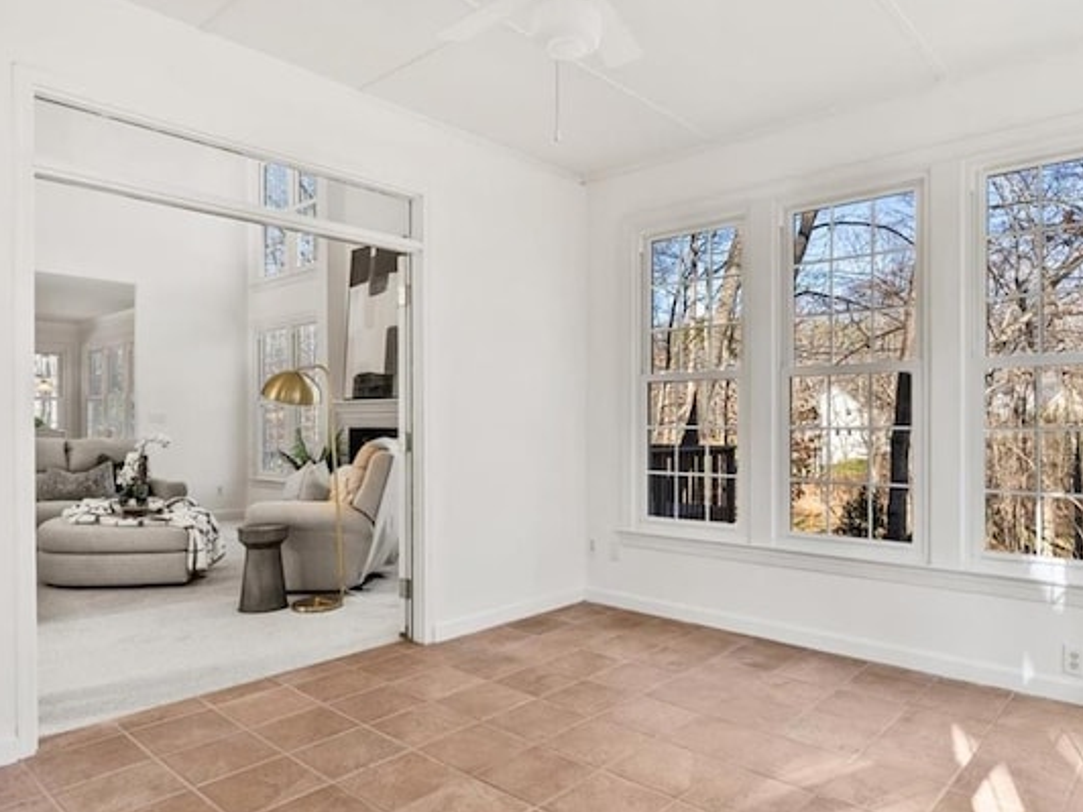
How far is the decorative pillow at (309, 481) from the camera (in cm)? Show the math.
Endpoints: (284, 481), (331, 481)
Real span ~ 35.9 cm
Apparent span = 331 - 284 = 47 px
Focal length ~ 720 px
Distance from the camera = focal length * real span / apparent span = 720 * 35.9 / 47 = 550.0 cm
